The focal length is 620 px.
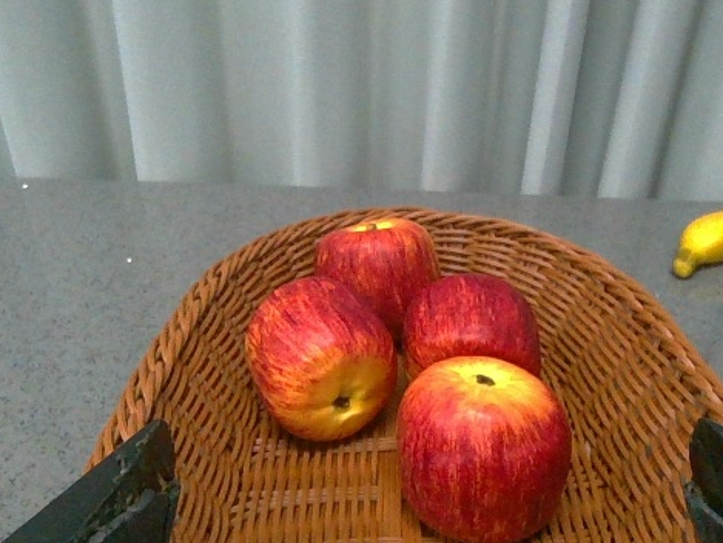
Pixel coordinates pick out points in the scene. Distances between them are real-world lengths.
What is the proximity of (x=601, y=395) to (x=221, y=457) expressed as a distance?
0.605 ft

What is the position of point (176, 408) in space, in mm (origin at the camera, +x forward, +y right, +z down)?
(252, -76, 56)

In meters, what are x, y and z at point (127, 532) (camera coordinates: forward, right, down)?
(0.079, -0.031, 0.034)

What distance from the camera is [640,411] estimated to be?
270 millimetres

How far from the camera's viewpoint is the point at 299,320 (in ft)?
0.875

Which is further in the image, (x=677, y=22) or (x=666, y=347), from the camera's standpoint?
(x=677, y=22)

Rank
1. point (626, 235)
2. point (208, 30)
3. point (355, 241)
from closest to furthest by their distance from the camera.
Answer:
point (355, 241) → point (626, 235) → point (208, 30)

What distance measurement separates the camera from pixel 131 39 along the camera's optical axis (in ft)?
1.911

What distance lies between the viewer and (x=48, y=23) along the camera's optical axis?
600 mm

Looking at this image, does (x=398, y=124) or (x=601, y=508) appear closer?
(x=601, y=508)

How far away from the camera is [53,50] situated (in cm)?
61.1

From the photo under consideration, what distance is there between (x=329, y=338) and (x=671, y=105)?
515mm

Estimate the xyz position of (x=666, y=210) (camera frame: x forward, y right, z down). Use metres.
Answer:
(0.600, 0.299, -0.059)

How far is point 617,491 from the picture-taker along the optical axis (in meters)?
0.260

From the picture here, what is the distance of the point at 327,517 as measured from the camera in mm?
254

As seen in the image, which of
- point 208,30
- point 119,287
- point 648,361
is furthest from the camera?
point 208,30

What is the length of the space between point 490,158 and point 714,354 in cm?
32.9

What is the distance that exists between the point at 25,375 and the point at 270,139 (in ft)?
1.206

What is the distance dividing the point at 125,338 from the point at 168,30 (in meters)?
0.336

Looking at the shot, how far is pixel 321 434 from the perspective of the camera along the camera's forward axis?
27.5 cm

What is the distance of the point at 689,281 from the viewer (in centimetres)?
47.0

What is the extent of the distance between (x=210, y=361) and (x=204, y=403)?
0.024 meters

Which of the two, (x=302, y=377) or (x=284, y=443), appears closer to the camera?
(x=302, y=377)
